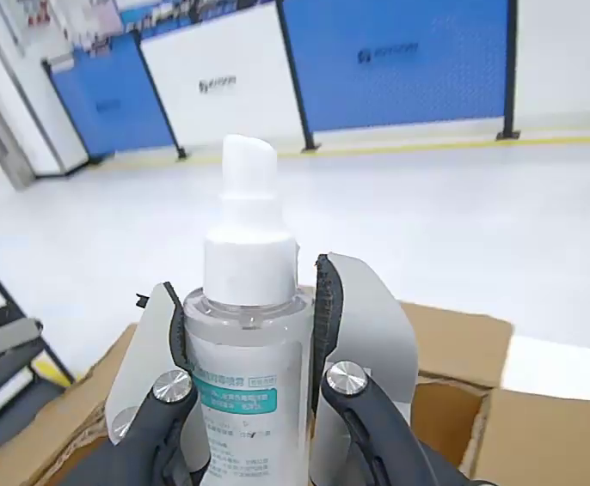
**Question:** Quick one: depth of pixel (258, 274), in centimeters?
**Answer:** Estimated at 10.4 cm.

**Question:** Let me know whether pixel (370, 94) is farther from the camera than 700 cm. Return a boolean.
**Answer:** false

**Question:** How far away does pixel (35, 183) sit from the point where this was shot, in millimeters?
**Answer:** Approximately 4440 mm.

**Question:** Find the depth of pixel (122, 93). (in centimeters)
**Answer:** Around 397.0 cm.

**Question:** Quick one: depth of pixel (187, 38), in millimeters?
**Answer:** The depth is 3371 mm.

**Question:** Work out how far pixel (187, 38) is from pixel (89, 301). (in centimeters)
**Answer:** 228.4 cm or so.

